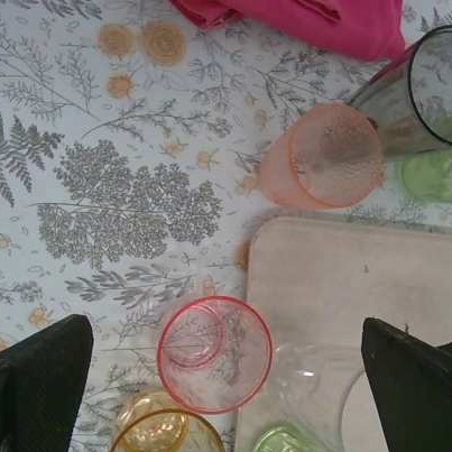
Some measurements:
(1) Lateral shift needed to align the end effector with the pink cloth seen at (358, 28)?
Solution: 0.12 m to the right, roughly.
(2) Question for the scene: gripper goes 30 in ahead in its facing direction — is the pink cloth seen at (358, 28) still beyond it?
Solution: Nope.
